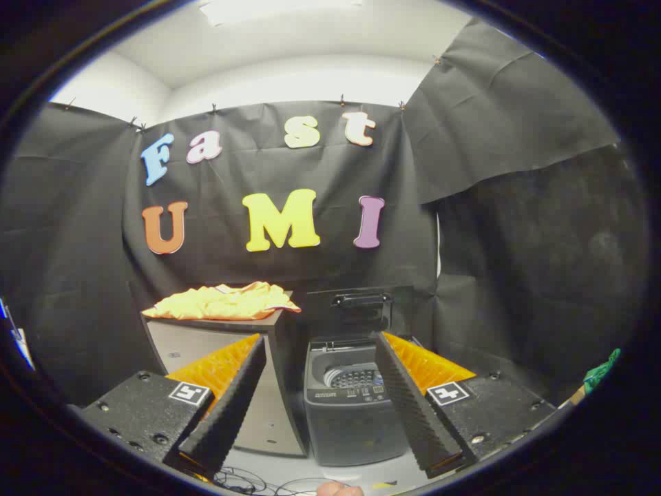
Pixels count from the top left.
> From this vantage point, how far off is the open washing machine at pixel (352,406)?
40.3 centimetres
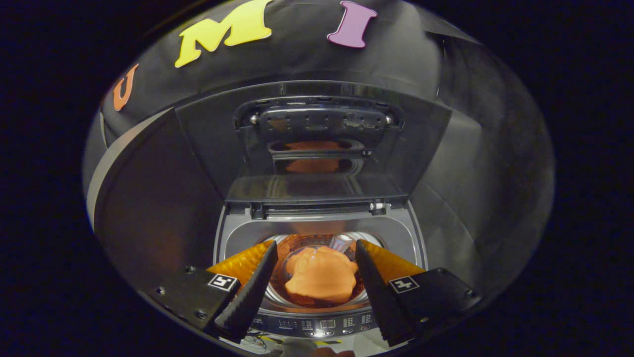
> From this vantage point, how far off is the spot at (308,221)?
26.1 centimetres
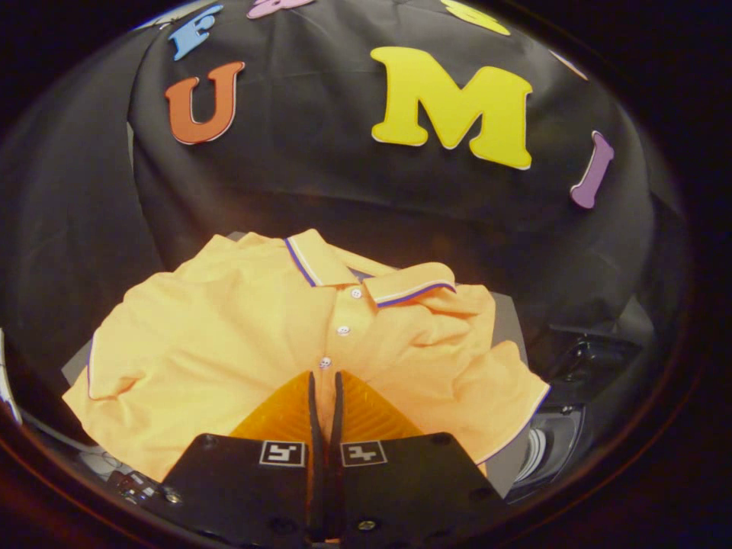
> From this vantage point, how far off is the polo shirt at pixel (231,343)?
14.9 centimetres
